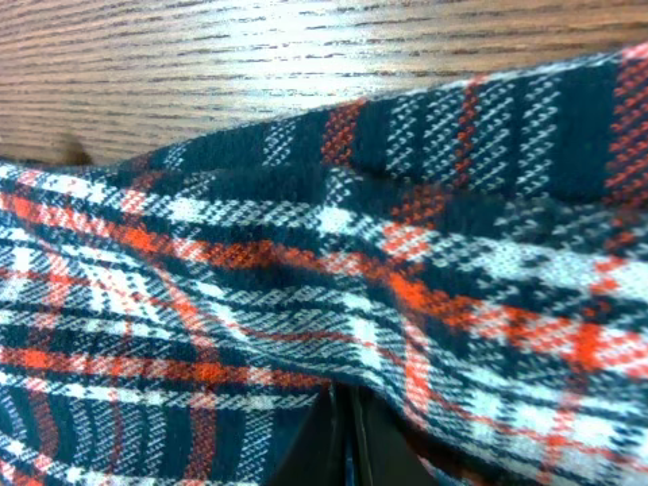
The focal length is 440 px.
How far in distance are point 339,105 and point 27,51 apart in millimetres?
129

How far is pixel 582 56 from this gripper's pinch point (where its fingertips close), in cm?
7.7

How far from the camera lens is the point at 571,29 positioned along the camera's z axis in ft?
0.204

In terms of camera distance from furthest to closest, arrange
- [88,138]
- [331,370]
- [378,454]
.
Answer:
[88,138], [331,370], [378,454]

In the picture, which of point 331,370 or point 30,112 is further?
point 30,112

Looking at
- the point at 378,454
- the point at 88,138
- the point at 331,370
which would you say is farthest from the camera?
the point at 88,138

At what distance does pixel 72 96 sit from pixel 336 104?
102 millimetres

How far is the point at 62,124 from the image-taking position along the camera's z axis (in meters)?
0.150

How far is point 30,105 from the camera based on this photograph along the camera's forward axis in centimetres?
15.9

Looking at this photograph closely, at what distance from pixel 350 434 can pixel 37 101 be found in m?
0.154

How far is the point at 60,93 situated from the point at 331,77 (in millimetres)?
105

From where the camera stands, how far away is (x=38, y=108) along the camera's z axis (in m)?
0.157

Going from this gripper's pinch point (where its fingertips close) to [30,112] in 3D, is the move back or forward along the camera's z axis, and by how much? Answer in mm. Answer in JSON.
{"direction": "forward", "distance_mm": 66}

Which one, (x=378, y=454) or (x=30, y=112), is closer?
(x=378, y=454)

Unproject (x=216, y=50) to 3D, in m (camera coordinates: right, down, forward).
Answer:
(-0.025, -0.045, 0.104)

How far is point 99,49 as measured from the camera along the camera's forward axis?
13.0 cm

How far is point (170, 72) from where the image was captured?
115 millimetres

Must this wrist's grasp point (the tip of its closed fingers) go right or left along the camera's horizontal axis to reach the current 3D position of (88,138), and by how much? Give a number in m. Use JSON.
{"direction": "left", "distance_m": 0.081}

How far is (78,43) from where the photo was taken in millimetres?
135

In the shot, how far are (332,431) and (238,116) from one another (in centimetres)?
7.2

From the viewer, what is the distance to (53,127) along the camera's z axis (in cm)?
15.4

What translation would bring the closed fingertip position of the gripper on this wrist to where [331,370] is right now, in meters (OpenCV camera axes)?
(-0.006, -0.009, -0.007)

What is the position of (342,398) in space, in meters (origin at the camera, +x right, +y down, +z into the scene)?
(0.004, 0.029, 0.081)

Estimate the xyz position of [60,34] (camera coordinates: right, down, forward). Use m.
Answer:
(-0.080, -0.064, 0.139)

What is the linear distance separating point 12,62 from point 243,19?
0.110 m

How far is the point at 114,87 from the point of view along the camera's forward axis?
5.11 inches
